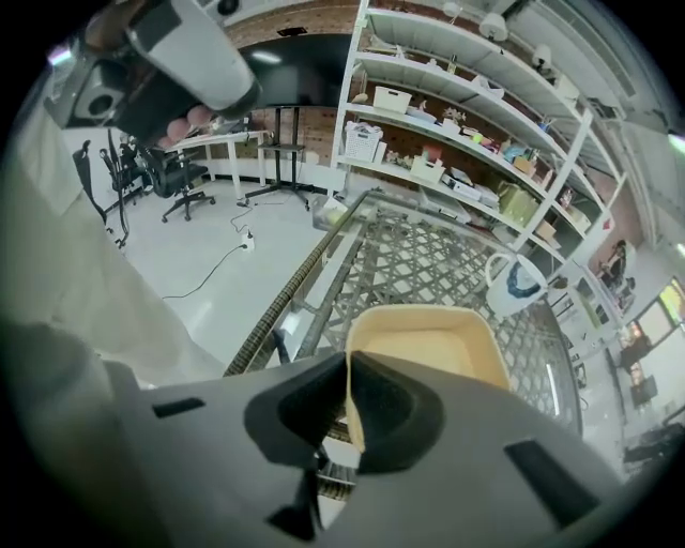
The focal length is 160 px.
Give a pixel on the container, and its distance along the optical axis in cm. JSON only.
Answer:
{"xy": [428, 348], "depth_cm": 14.9}

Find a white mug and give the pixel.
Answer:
(514,287)

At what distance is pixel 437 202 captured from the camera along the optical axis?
118.2 cm

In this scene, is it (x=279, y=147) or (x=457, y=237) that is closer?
(x=457, y=237)

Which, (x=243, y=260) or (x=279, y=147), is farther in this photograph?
(x=279, y=147)

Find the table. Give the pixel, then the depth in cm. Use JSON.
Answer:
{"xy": [428, 268], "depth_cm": 29.4}

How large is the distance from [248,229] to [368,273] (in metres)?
1.323

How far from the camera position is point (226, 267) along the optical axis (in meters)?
0.999

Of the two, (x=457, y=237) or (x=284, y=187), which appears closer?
(x=457, y=237)

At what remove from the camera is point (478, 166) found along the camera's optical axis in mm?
1294

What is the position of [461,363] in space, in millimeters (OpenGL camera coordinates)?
(126, -99, -144)

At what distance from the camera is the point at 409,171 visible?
1.208 metres

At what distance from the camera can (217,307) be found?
2.643 feet

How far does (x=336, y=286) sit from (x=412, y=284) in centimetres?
12.7

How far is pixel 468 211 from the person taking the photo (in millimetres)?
1641

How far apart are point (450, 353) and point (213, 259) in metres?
1.430

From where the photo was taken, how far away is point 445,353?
148 mm

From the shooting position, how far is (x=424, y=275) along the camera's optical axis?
0.911 feet

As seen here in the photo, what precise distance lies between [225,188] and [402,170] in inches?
90.25

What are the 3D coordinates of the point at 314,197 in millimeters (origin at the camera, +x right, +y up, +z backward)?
(-428, 977, -1935)
